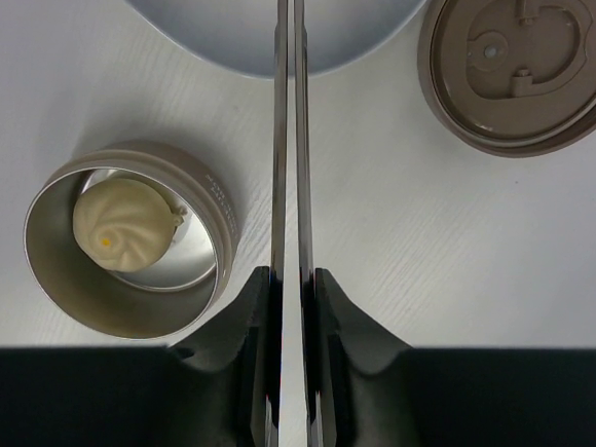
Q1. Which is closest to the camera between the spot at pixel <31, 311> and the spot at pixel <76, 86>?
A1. the spot at pixel <76, 86>

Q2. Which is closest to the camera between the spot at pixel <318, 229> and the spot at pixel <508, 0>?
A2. the spot at pixel <508, 0>

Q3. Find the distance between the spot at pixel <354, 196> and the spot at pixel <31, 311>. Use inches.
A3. 10.1 inches

